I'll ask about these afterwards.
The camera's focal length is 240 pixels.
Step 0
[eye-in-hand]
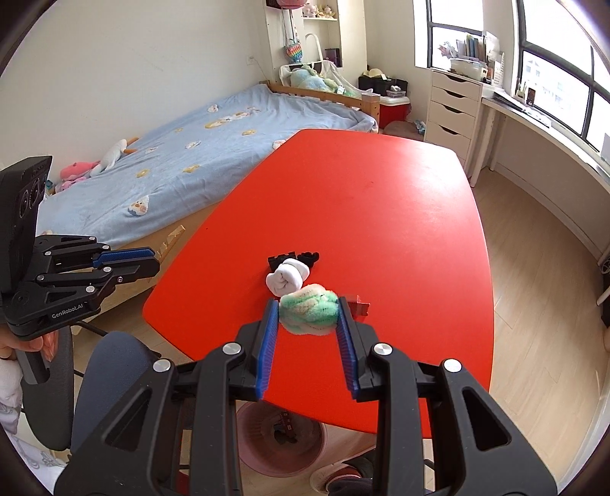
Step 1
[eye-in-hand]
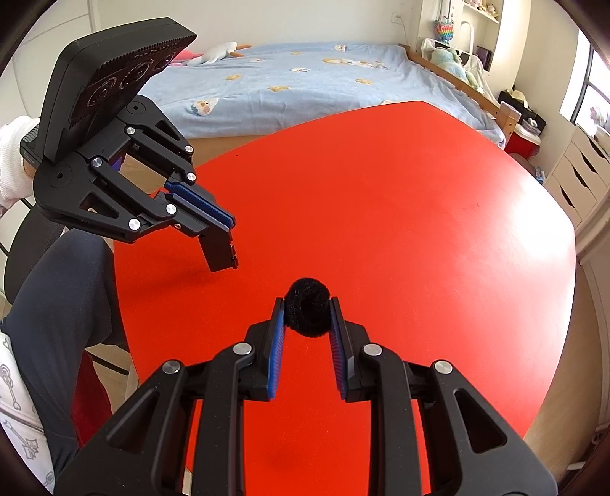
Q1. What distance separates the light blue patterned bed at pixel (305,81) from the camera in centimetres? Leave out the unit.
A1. 66.7

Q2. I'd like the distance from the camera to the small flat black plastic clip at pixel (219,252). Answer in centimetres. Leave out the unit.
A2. 17.6

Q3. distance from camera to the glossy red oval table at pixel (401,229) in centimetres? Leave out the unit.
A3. 23.7

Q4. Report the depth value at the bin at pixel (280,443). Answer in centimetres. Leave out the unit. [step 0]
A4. 48.4

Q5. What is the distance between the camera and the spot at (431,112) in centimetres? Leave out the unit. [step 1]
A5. 43.0

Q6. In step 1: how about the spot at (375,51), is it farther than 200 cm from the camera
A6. no

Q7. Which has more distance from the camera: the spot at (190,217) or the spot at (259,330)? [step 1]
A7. spot at (190,217)

